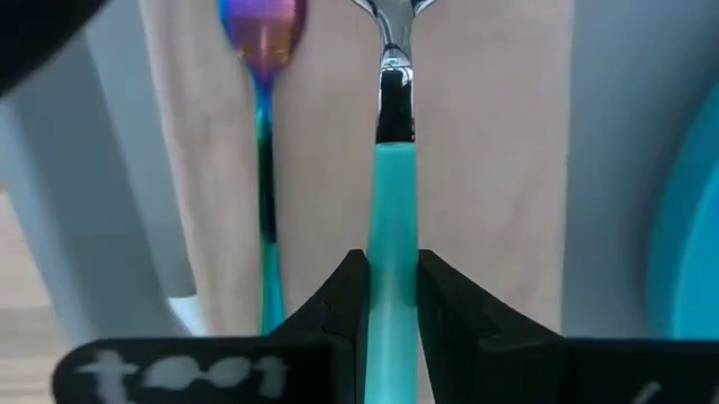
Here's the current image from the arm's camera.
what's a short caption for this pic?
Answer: gripper holding a utensil over a napkin
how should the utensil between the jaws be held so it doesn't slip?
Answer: grip it firmly around the middle of the handle and keep it steady.
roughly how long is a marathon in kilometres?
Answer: about 42 km
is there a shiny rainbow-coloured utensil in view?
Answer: yes, there's one lying to the left of the gripped utensil.
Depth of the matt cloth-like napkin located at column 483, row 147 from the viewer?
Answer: 132 millimetres
